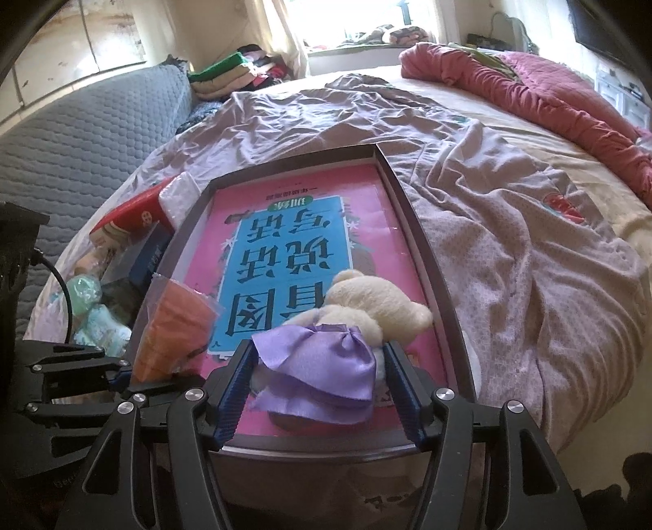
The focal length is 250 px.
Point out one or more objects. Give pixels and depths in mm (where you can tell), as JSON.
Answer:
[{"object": "pink duvet", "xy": [550, 98]}, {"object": "rumpled lilac sheet", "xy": [509, 228], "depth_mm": 165}, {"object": "purple satin dress", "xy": [324, 370], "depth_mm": 92}]

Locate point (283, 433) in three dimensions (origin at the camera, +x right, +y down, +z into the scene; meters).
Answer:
(-0.022, 0.090, 0.125)

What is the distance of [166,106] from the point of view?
3.329 ft

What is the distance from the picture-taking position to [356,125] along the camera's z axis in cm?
36.7

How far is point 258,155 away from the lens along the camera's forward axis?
43.2 cm

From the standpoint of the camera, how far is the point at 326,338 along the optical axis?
0.100m

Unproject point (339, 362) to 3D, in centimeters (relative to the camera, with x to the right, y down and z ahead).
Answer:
(0.7, 3.2, 9.4)

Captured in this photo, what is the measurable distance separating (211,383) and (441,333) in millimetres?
126

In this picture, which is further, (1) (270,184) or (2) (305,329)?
(1) (270,184)

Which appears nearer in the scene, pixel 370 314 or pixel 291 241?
pixel 370 314

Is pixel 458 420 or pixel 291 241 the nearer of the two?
pixel 458 420

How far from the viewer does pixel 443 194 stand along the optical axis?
223mm

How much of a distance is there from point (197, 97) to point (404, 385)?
2103 mm

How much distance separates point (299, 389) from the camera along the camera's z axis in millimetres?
92

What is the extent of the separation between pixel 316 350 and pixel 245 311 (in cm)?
10.8

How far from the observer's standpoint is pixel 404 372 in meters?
0.090

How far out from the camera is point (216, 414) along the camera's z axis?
6.8 centimetres

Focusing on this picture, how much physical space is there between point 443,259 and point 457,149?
190mm
